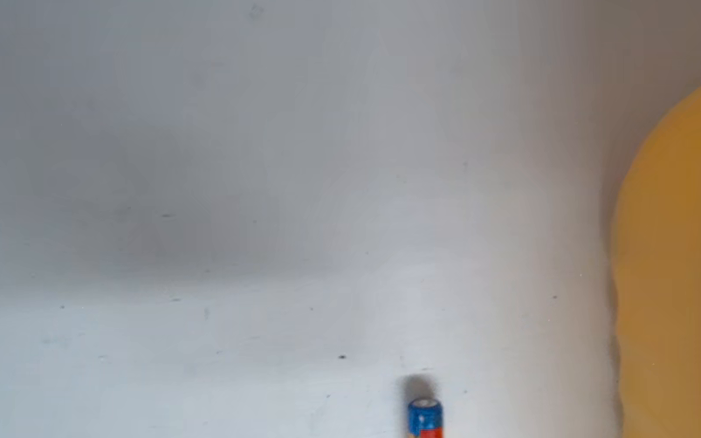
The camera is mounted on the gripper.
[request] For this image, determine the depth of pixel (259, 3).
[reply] ~0.155 metres
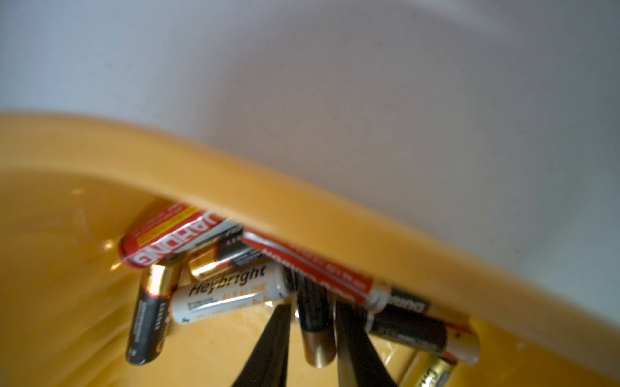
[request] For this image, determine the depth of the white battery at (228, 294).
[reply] ~0.082 metres
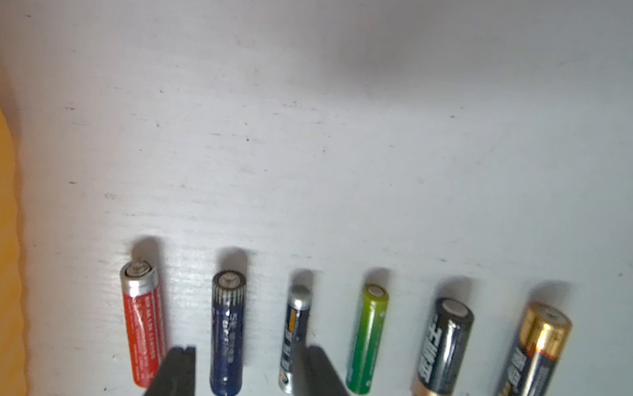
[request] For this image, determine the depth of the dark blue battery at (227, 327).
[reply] ~0.161 metres
